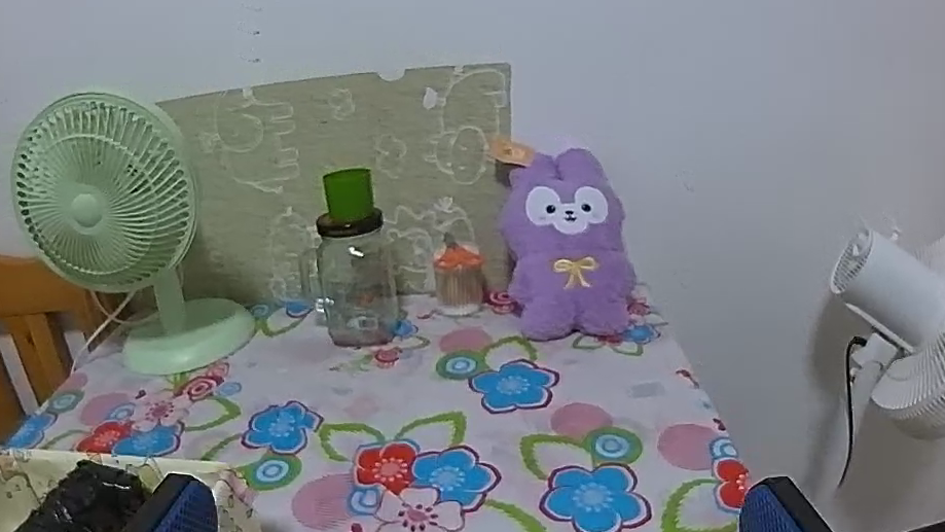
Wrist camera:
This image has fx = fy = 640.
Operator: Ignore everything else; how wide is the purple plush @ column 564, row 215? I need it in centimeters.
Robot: That'd be about 12.3 cm.
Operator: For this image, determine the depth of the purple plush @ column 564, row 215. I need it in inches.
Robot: The purple plush @ column 564, row 215 sits about 27.1 in away.
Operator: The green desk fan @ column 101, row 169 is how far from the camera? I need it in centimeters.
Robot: Roughly 52.7 cm from the viewpoint.
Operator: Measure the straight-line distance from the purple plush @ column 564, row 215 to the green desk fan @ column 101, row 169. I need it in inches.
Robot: It comes to 19.2 in.
